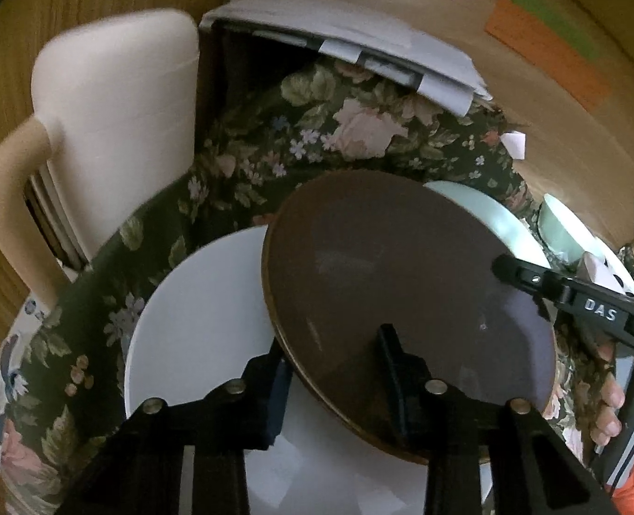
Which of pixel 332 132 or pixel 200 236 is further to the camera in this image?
pixel 332 132

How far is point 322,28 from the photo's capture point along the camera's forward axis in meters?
0.140

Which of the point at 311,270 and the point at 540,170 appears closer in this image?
the point at 311,270

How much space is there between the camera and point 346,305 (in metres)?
0.139

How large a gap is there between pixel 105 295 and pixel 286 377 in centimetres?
7.7

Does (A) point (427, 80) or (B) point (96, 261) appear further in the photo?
(A) point (427, 80)

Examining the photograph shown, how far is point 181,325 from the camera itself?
0.113m

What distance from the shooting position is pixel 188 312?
11.8cm

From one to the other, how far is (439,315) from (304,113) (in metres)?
0.168

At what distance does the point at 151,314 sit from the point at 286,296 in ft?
0.201

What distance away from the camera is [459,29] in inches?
8.65

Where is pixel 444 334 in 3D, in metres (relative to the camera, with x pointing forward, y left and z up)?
(0.142, -0.070, -0.043)

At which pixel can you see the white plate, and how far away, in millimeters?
(197, 333), 116 millimeters

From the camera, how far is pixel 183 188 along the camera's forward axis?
0.120m

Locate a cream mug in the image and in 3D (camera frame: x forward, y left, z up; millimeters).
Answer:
[114, 133], at (75, 72, 43)

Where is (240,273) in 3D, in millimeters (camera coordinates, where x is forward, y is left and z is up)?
(141, 39, -8)

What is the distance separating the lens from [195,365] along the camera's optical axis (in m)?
0.108

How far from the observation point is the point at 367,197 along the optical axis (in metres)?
0.179

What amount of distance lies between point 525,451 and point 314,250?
0.127 m

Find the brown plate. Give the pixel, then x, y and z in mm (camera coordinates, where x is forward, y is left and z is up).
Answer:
[397,286], at (156, -45, -17)
